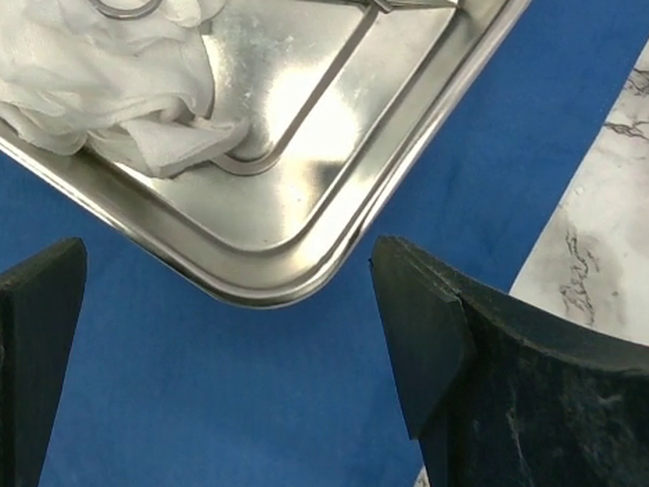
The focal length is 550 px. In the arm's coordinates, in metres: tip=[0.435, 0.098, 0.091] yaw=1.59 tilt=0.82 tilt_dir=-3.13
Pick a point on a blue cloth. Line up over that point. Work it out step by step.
Blue cloth: pixel (203, 403)
Where the gripper would land: (231, 217)
Offset right in the picture ≈ -0.012 m
Offset up in the picture ≈ -0.075 m
Picture right, in the arm's axes = (cos(yaw), sin(yaw)) = (cos(1.59), sin(1.59)) = (-0.019, 1.000)
Picture up, in the arm's axes = (-sin(yaw), cos(yaw)) = (-1.000, -0.019)
Move = offset right * picture right + offset up * picture up = -0.012 * (-0.019, 1.000) + (-0.075) * (-1.000, -0.019) = (0.075, -0.011) m
Goal = tip + move = (0.435, 0.098) + (0.075, -0.011) = (0.510, 0.087) m
Distance to move = sqrt(0.075^2 + (-0.011)^2) = 0.076 m
Already lined up (within 0.02 m)? 0.076 >= 0.02, so no
